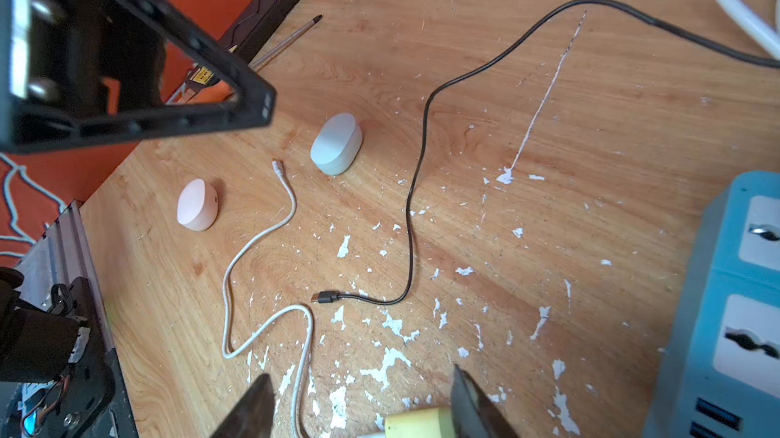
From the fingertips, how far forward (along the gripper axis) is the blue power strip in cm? 1.2 cm
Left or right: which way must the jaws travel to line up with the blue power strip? right
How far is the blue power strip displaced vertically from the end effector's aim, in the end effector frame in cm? 3.8 cm down
